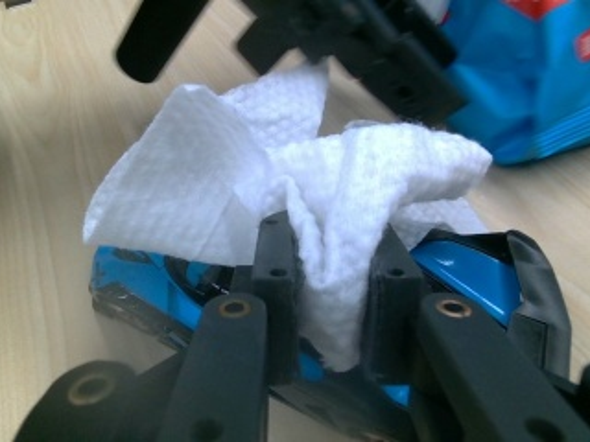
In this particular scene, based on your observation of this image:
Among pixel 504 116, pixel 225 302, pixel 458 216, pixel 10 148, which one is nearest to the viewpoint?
pixel 225 302

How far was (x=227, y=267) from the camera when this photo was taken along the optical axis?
10.6 centimetres

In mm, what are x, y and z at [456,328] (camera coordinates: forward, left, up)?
(63, -25, -17)

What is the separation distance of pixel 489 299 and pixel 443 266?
0.070 feet

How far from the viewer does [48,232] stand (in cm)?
17.3

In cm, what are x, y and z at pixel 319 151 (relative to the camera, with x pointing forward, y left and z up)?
(10.3, -0.6, 1.8)

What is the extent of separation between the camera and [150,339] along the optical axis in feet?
0.459

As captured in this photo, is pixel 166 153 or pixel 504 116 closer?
pixel 166 153

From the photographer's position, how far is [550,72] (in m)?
0.150

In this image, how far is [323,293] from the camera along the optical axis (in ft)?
0.264

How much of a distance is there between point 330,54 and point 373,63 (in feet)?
0.054

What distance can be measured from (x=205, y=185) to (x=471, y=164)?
2.62 inches

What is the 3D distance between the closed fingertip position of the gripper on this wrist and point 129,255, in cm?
5.6

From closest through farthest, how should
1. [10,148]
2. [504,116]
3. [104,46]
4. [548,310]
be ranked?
[548,310]
[504,116]
[10,148]
[104,46]

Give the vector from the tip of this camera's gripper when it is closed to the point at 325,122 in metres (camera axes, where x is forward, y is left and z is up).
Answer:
(0.096, -0.009, 0.057)

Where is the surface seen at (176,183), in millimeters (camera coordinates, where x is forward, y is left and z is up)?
(98, 29, 9)

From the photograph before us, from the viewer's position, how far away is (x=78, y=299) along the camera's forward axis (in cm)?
15.1

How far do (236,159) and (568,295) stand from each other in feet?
0.408

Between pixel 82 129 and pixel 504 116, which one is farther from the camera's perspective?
pixel 82 129

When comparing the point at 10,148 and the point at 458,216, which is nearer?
the point at 458,216

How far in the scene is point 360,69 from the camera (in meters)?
0.140

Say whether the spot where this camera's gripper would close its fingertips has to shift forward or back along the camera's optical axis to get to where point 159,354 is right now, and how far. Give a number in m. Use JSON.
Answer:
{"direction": "forward", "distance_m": 0.018}

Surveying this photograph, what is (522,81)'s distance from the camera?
0.159m

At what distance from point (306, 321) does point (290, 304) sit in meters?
0.013

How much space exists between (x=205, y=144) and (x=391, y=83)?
81 mm

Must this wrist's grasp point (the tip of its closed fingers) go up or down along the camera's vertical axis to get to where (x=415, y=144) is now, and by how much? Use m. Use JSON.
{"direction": "up", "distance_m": 0.024}

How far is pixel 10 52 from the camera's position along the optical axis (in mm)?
278
